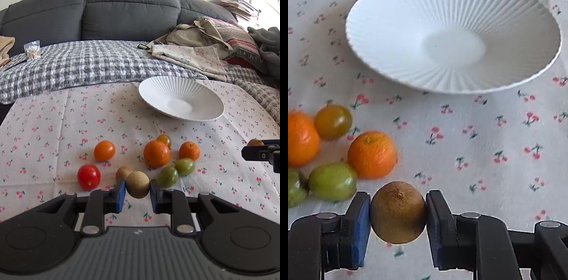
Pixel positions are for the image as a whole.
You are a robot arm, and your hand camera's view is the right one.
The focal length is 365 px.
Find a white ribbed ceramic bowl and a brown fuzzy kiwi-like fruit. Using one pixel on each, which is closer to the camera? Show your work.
White ribbed ceramic bowl: at (400, 15), depth ≈ 39.4 cm
Brown fuzzy kiwi-like fruit: at (398, 212), depth ≈ 12.6 cm
Compare the depths: 12.6 < 39.4
Answer: brown fuzzy kiwi-like fruit
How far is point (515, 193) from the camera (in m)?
0.26
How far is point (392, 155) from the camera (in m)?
0.27
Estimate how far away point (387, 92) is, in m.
0.34
